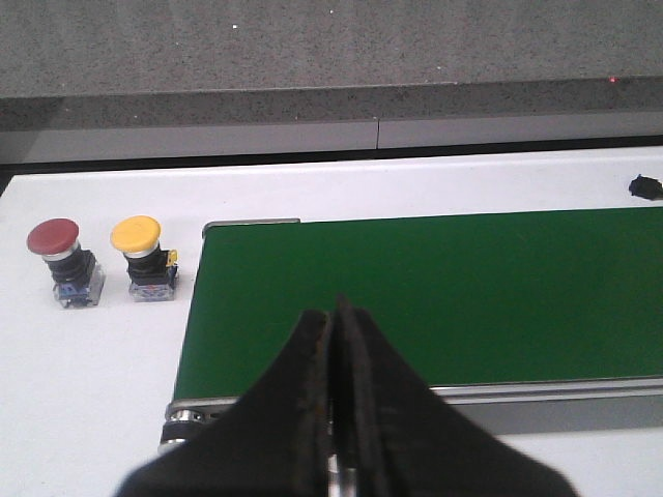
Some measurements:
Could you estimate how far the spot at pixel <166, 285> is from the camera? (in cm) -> 43.3 cm
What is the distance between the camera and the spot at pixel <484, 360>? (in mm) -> 326 mm
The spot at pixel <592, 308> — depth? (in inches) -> 13.9 in
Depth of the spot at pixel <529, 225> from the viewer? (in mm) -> 410 mm
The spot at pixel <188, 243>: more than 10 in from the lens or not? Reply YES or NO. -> YES
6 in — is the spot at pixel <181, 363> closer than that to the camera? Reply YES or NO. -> NO
